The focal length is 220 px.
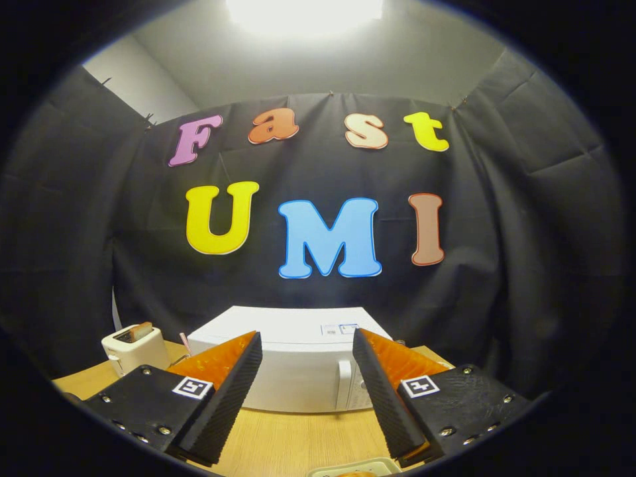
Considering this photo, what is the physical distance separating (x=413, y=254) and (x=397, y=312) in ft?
0.78

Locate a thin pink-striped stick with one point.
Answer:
[185, 342]

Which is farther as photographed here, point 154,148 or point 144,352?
point 154,148

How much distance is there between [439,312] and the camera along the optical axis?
26.49 inches

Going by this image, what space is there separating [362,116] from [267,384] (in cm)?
112.8

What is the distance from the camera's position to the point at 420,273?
0.70 metres

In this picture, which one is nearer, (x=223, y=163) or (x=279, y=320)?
(x=279, y=320)

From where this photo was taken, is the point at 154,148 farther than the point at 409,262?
Yes

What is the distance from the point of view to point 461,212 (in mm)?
722

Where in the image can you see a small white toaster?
[134,348]

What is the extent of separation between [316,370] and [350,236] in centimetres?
49.4

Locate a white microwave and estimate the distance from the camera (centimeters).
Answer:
(297, 371), 31.7 centimeters

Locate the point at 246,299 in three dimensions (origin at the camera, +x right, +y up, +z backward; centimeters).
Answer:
(-24.4, -24.1, -69.2)

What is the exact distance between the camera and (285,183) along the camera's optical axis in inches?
29.91

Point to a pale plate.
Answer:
(353,468)

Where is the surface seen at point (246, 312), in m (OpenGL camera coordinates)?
(-0.200, -0.236, -0.550)

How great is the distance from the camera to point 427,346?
0.67 metres

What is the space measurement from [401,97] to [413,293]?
44.38 inches

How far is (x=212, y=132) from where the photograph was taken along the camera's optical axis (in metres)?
0.82

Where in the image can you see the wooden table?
(290, 440)

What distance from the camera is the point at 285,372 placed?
1.040ft

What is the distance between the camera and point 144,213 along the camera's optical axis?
28.13 inches
